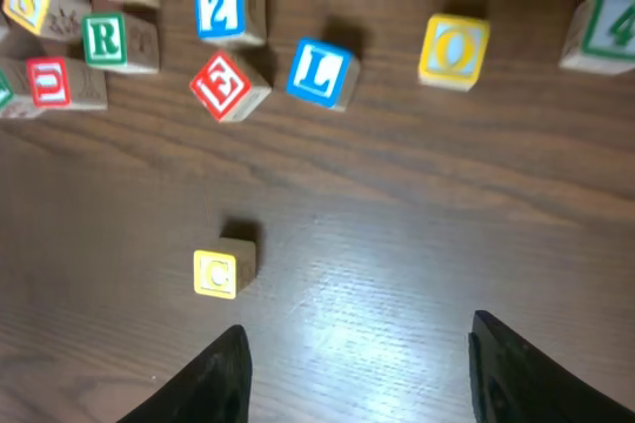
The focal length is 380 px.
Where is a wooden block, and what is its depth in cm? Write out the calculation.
Position in the image: (231, 88)
Edges: (206, 64), (252, 111)
Apparent size = sqrt((252 - 206)^2 + (111 - 64)^2) = 66 px
Physical size: about 3.7 cm
Distance from the camera = focal length * physical size / apparent size = 380 * 3.7 / 66 = 21.3 cm
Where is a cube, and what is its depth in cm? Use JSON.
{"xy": [121, 45], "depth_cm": 22.8}
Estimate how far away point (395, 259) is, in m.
0.249
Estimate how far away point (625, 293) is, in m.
0.223
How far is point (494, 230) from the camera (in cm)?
23.2
